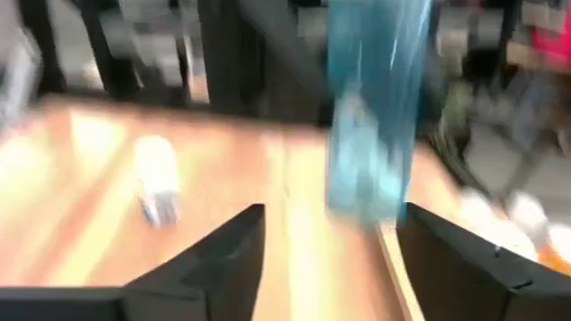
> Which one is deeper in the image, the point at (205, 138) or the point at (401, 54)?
The point at (205, 138).
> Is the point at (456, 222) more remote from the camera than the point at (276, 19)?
Yes.
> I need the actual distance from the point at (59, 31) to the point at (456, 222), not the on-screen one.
65.7 centimetres.
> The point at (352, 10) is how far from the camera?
7.1 centimetres.
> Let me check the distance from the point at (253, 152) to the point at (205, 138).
9.0 centimetres.
